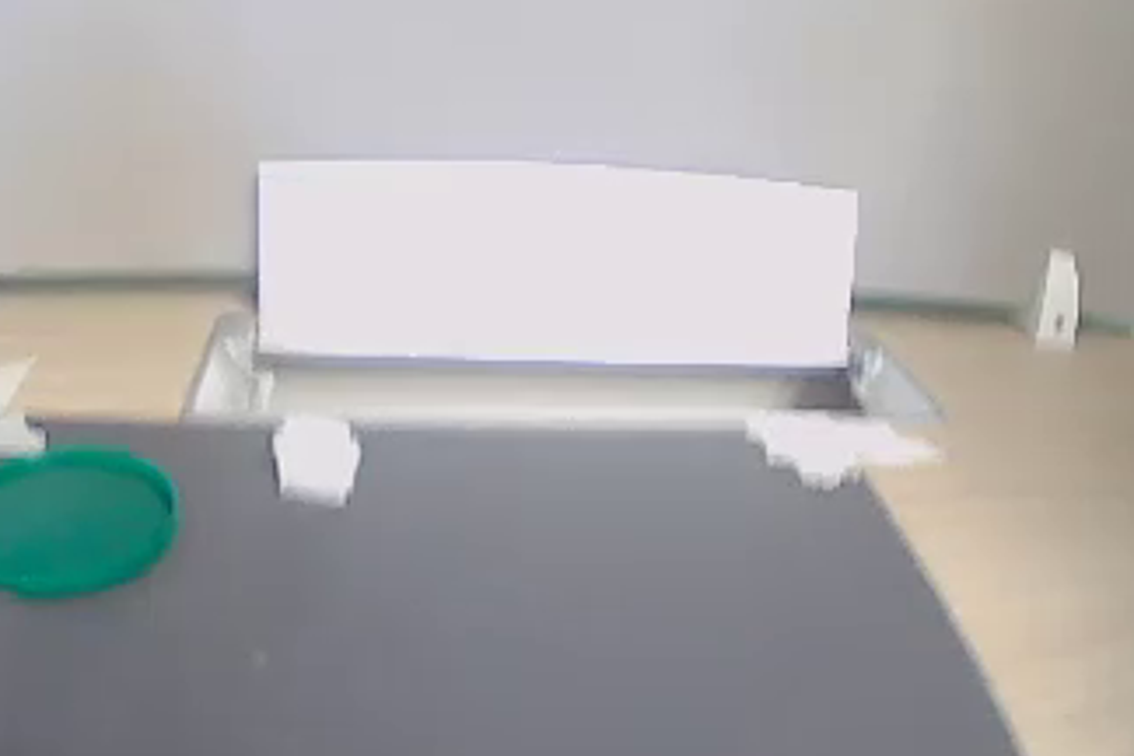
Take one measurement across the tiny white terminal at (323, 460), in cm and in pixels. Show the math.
Actual size ≈ 3.3 cm
Edges: (272, 450), (358, 467)
Apparent size = √((358 - 272)² + (467 - 450)²) = 88 px
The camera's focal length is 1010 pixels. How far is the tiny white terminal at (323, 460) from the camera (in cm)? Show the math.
Depth = focal length · actual size / apparent size = 1010 · 3.3 / 88 = 37.9 cm
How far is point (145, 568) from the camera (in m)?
0.306
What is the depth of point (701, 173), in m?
0.480
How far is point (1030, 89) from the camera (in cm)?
45.0
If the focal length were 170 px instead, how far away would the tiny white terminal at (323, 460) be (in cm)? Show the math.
Depth = focal length · actual size / apparent size = 170 · 3.3 / 88 = 6.4 cm
